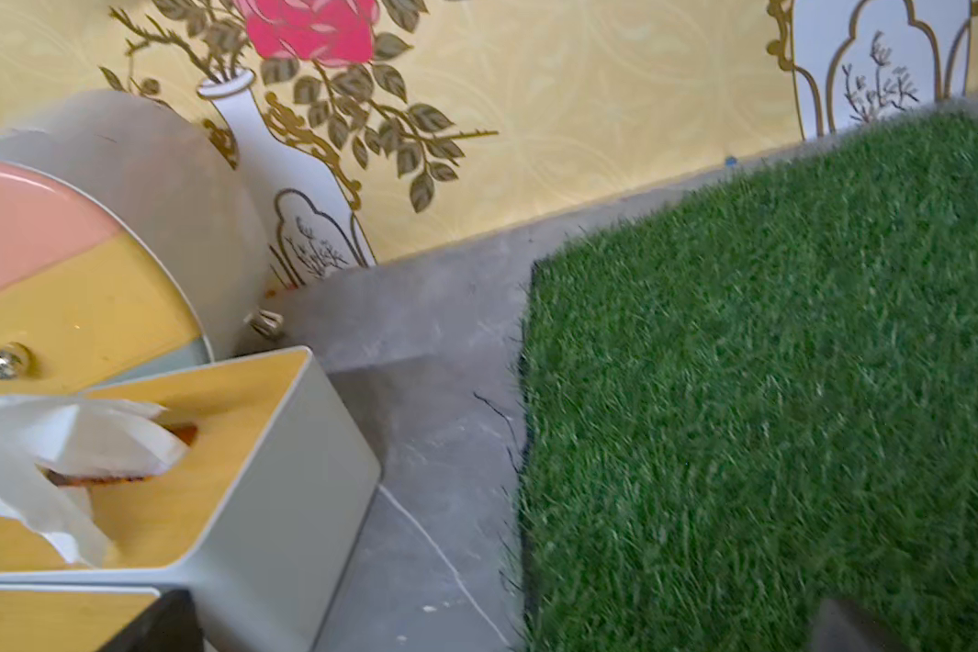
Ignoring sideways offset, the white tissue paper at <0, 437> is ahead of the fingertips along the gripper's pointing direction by 13.9 cm.
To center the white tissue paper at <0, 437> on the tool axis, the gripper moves 21.0 cm to the left and 8.7 cm down.
